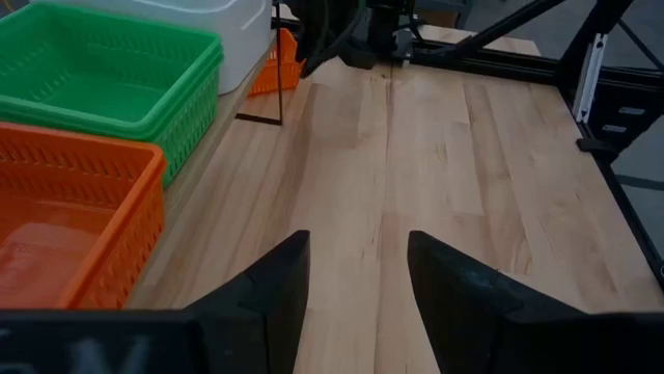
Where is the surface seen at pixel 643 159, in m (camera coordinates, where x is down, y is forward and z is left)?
(-0.183, 1.982, -1.848)

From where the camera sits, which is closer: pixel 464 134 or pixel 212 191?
pixel 212 191

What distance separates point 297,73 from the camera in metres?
0.573

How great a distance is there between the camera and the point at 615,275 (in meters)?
0.409

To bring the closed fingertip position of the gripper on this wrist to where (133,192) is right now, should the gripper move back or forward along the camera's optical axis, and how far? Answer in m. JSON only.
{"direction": "forward", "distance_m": 0.057}

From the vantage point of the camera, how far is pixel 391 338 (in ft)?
1.113

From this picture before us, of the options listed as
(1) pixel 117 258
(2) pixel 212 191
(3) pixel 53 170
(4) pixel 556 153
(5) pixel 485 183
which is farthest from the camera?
(4) pixel 556 153

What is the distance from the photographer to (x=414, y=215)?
441 mm

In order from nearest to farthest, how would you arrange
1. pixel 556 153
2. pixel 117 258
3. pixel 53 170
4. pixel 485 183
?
pixel 117 258 < pixel 53 170 < pixel 485 183 < pixel 556 153

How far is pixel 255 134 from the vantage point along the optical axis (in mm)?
513

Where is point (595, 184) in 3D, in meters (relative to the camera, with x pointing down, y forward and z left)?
(-0.009, 0.507, -0.398)

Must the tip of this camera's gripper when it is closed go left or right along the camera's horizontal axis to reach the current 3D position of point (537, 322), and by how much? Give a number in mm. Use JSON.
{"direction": "right", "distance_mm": 22}

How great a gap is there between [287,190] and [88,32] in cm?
25.9

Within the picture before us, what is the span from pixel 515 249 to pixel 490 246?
0.033 meters

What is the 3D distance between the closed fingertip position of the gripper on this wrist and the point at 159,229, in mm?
157

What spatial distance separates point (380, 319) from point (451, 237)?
145 mm

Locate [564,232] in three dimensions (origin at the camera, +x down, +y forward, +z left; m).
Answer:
(0.056, 0.444, -0.308)

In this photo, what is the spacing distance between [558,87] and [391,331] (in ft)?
2.043

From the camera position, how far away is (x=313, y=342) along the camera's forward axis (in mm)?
330

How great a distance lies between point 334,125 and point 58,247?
400mm

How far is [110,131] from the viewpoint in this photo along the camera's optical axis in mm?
189

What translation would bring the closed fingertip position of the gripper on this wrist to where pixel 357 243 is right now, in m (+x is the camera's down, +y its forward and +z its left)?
(0.045, 0.296, -0.018)

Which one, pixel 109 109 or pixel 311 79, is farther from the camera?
pixel 311 79

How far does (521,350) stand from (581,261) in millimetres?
464

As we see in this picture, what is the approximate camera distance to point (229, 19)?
276mm

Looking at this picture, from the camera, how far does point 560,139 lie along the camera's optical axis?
0.571 meters

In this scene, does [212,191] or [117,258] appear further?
[212,191]
